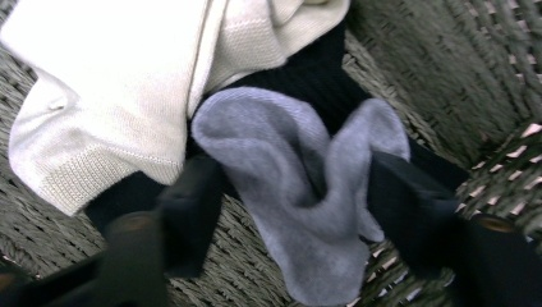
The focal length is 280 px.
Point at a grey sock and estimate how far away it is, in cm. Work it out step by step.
Position in the image: (288, 192)
Edges: (252, 216), (402, 124)
Span in pixels = √((402 - 252)² + (216 - 124)²) = 176 px
Physical span ≈ 5.5 cm
Depth = focal length · physical span / span in pixels = 280 · 5.5 / 176 = 8.8 cm
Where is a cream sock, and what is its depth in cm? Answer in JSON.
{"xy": [109, 96], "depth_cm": 10.0}
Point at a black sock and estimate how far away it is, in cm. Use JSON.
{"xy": [307, 70], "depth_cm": 9.8}
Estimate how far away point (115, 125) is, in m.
0.102
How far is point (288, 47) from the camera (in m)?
0.101
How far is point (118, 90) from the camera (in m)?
0.099
